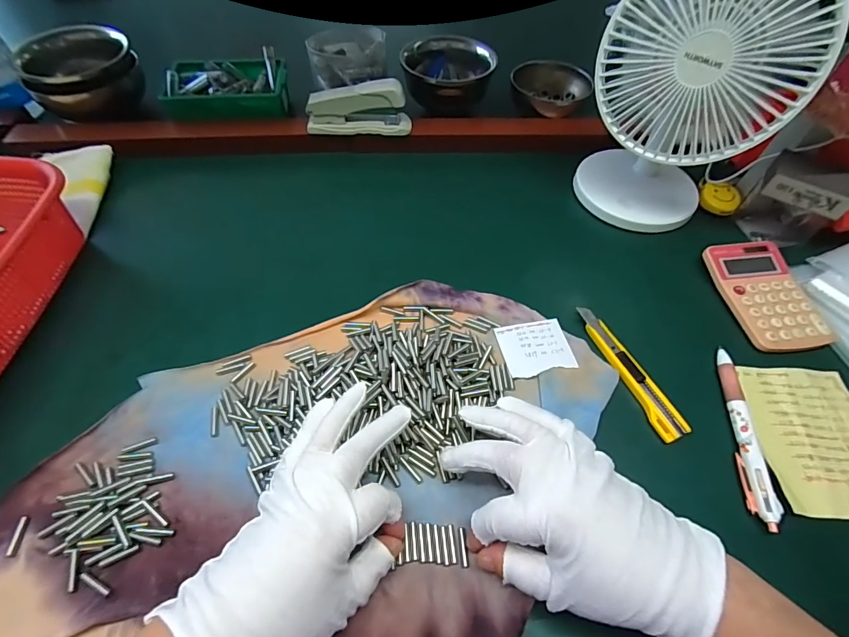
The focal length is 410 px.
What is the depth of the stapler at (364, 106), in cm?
48.4
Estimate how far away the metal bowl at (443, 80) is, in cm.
57.3
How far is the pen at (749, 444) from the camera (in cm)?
31.6
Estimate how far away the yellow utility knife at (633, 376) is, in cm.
34.5
